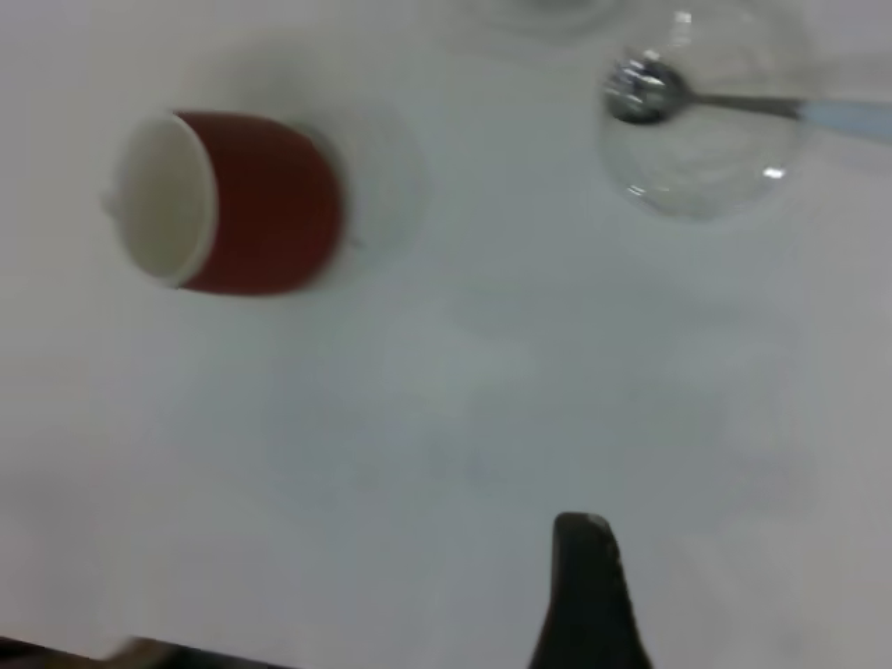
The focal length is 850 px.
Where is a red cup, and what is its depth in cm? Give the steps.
Location: (237, 204)
Edge pixels: (109, 193), (344, 214)
Size in the image = sqrt((344 - 109)^2 + (214 - 193)^2) = 236 px
True size ≈ 11.7 cm
Depth = focal length * true size / size in the image = 850 * 11.7 / 236 = 42.1 cm
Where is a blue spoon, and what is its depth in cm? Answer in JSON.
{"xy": [654, 91], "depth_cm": 36.0}
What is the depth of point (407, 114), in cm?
43.1
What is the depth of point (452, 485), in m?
0.43
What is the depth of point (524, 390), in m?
0.41
